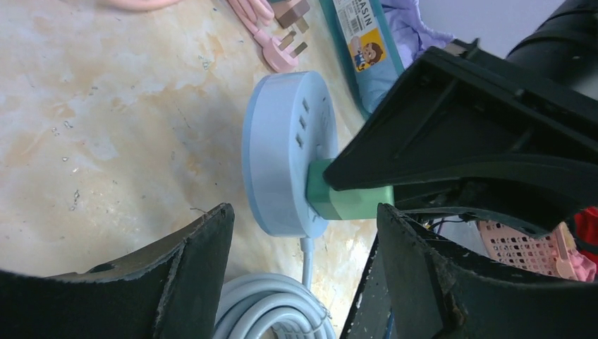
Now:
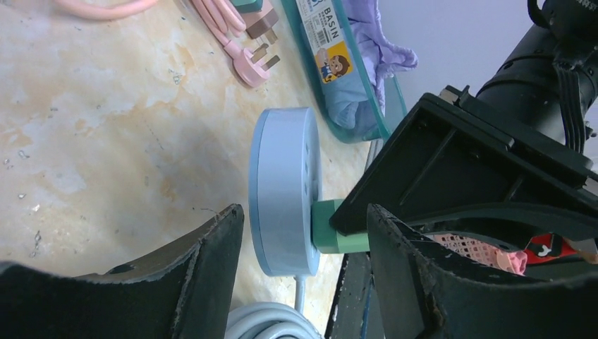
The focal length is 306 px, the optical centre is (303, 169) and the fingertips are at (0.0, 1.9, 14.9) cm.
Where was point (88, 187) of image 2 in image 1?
[120, 156]
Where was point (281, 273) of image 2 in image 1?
[281, 233]
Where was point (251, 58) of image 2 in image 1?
[279, 46]
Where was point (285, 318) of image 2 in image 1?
[284, 289]
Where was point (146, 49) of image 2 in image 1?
[178, 37]
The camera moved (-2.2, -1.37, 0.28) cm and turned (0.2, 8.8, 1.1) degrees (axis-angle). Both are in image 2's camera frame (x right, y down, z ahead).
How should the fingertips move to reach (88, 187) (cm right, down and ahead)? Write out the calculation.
In image 1: (120, 156)
Lens distortion: small
With the camera's turn undone = (120, 156) rotated by (-0.2, -8.8, -1.1) degrees = (49, 160)
Parallax in x = 49 - 88 = -39 px
Pixels from centre = 49 - 303 = -254 px
Depth = (focal length * move right - pixels from centre * move ahead) / parallax = (306 * (-2.2) - (-254) * 0.28) / (-39) = (-673.2 - (-71.12)) / (-39) = -602.08 / (-39) = 15.4 cm
Right of the camera ≈ -11.0 cm
Down from the camera ≈ 0.9 cm
From the fingertips = (right, down, depth) - fingertips = (-11.0, 0.9, 15.4) - (0.0, 1.9, 14.9) = (-11.0, -1.0, 0.5) cm
Between the fingers? no
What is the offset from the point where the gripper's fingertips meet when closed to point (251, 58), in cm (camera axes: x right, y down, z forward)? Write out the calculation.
In image 1: (279, 46)
Lens distortion: small
With the camera's turn undone = (279, 46) rotated by (-0.2, -8.8, -1.1) degrees = (228, 45)
Parallax in x = 228 - 251 = -23 px
Pixels from centre = 228 - 303 = -75 px
Depth = (focal length * move right - pixels from centre * move ahead) / parallax = (306 * (-2.2) - (-75) * 0.28) / (-23) = (-673.2 - (-21)) / (-23) = -652.2 / (-23) = 28.4 cm
Right of the camera = (x - centre x) * depth / focal length = (251 - 303) * 28.4 / 306 = -4.8 cm
Down from the camera = (y - centre y) * depth / focal length = (58 - 169) * 28.4 / 306 = -10.3 cm
From the fingertips = (right, down, depth) - fingertips = (-4.8, -10.3, 28.4) - (0.0, 1.9, 14.9) = (-4.8, -12.2, 13.5) cm
Between the fingers? no
